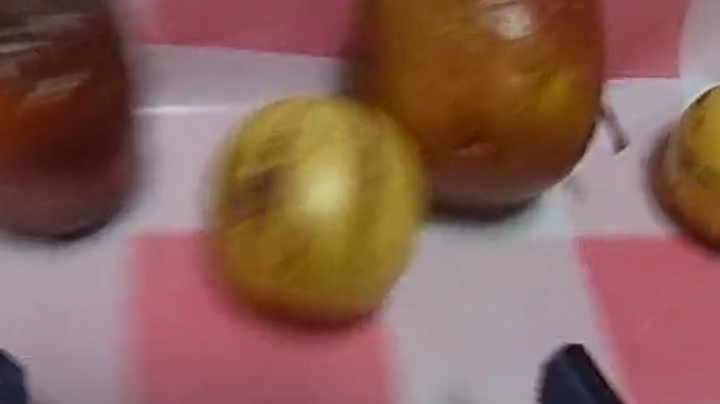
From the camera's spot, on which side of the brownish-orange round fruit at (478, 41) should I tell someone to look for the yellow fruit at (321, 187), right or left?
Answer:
Left
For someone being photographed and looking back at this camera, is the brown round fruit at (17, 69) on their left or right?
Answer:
Right
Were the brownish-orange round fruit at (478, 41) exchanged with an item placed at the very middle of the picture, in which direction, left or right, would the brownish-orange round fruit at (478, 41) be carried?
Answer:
Left
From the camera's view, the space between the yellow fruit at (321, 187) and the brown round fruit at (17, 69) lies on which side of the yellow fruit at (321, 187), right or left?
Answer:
Left
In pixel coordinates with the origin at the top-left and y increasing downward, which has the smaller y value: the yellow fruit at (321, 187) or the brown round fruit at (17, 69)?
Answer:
The brown round fruit
